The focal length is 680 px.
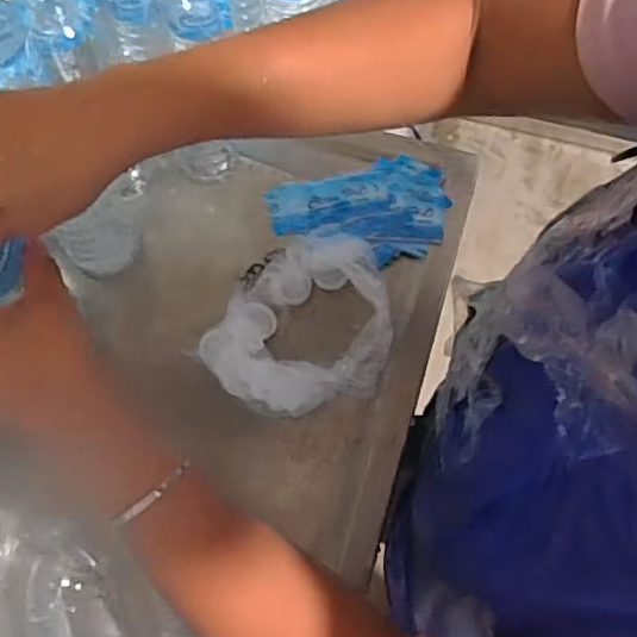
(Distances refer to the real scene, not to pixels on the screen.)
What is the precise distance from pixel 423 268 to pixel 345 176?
0.114m

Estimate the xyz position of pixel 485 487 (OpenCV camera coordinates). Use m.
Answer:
(0.082, 0.083, 0.335)

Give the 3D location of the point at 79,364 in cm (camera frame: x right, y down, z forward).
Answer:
(-13.7, 2.6, 39.1)

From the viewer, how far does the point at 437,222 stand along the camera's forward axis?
23.85 inches

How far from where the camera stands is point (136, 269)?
0.592 m

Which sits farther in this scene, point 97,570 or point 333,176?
point 333,176

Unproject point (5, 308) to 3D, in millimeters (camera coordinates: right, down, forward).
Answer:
(-169, -5, 369)

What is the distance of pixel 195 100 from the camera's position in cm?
34.2

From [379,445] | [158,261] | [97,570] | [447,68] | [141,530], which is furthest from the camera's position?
[158,261]

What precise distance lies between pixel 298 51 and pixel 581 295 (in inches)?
7.63

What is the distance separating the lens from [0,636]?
50.9cm

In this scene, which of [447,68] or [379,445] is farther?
[379,445]

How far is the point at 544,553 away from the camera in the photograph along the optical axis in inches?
10.86

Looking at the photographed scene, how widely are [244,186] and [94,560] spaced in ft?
1.098

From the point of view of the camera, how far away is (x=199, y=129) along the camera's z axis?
35.3 cm

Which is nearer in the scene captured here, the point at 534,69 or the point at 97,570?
the point at 534,69

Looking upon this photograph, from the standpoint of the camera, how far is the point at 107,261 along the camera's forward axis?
0.584m

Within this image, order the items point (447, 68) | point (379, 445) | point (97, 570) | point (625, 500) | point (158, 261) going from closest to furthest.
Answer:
point (625, 500)
point (447, 68)
point (97, 570)
point (379, 445)
point (158, 261)

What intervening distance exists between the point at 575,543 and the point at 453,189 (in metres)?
0.417

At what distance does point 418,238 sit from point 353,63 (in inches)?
9.83

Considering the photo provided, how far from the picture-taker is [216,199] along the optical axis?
61.9 centimetres

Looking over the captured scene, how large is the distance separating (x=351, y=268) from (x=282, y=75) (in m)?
0.231

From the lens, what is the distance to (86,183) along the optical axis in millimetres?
342
